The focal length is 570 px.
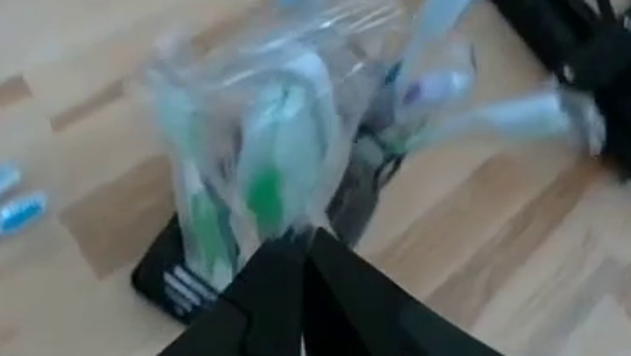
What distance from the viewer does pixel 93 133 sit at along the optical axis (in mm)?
333

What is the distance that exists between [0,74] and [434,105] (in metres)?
0.260

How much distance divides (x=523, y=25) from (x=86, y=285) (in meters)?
0.413

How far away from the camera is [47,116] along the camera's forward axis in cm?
32.5

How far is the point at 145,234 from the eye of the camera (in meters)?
0.328

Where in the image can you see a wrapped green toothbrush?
[265, 178]

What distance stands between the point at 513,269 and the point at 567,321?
53 millimetres

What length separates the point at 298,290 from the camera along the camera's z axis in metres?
0.079

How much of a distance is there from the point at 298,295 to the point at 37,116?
300 millimetres

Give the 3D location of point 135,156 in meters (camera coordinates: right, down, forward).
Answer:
(-0.112, -0.013, 0.339)

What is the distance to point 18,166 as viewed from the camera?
1.014 ft

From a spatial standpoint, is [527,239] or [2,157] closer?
[2,157]

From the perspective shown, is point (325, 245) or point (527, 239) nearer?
point (325, 245)

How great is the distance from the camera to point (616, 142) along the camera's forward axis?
1.631 feet

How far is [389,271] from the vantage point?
38.7cm

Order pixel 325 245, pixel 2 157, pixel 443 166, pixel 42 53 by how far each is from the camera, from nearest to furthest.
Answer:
pixel 325 245 < pixel 2 157 < pixel 42 53 < pixel 443 166

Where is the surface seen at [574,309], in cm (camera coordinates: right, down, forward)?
(18.6, 9.5, 43.9)

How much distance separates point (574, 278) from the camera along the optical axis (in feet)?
1.471
